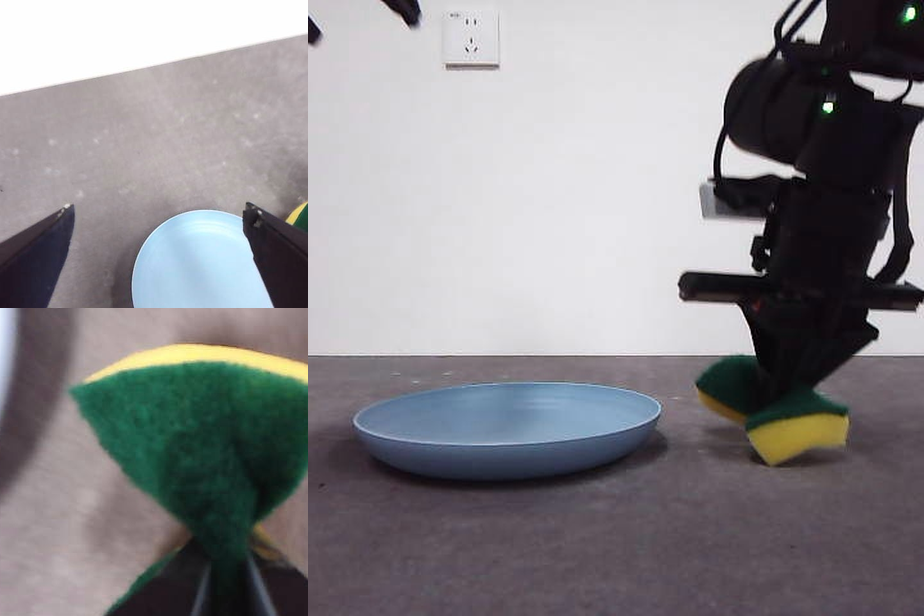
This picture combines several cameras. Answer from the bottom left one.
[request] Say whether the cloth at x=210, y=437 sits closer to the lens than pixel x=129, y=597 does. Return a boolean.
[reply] false
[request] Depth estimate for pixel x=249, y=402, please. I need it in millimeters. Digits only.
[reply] 122
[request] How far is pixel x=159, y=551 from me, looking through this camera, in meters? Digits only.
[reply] 0.160
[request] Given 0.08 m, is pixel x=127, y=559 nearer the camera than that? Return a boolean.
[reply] false
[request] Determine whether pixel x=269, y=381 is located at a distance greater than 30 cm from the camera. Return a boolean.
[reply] false
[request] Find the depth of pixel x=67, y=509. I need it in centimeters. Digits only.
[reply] 16.6
